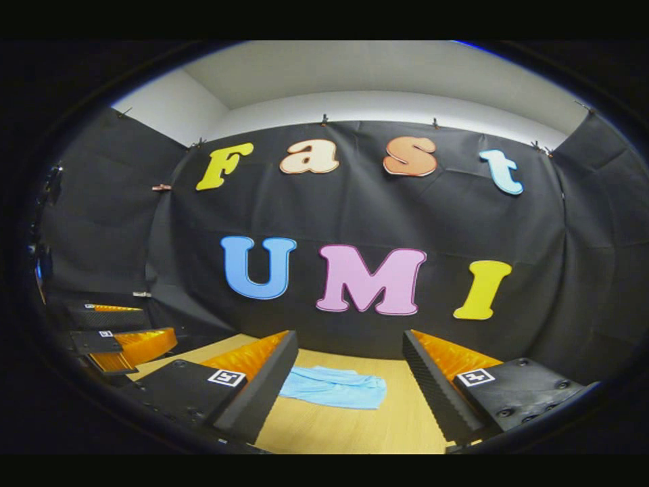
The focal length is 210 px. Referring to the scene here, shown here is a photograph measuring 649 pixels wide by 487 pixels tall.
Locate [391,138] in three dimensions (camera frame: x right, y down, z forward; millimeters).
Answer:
(247, -484, 672)

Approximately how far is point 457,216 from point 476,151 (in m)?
0.38

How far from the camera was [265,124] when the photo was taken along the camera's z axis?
2.769 ft

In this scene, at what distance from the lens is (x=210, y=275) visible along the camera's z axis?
0.78 m

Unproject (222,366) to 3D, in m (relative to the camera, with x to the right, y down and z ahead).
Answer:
(-0.060, 0.073, 0.079)

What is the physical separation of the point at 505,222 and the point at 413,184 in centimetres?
41.3

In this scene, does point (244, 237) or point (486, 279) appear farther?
point (244, 237)

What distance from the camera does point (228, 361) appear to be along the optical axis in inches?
3.41

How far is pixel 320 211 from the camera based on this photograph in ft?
2.38

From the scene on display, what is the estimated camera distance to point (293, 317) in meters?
0.76

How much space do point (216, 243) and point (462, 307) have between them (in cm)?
103.0

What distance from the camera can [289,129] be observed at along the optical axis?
0.78 m

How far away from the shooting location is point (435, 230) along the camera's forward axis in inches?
24.64

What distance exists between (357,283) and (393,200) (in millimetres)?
351

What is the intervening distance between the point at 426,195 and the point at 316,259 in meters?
0.47

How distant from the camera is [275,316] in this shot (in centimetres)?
77.7

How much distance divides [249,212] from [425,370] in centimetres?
82.5

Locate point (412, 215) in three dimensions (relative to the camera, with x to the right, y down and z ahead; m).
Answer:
(0.299, -0.115, 0.652)

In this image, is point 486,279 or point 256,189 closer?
point 486,279

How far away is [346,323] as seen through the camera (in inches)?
27.86
